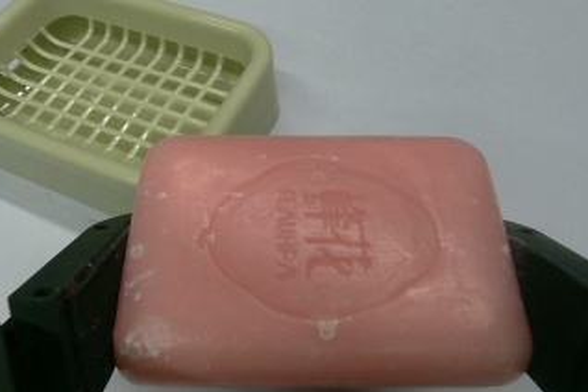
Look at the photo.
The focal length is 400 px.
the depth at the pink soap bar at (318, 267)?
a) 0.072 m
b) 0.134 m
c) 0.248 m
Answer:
a
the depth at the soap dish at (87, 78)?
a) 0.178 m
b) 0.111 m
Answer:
a
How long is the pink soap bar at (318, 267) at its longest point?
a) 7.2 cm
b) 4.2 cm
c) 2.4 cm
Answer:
a
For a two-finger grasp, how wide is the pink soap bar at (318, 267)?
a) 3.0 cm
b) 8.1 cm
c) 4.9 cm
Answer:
c
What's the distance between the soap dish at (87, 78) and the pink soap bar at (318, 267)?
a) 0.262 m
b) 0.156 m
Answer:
b
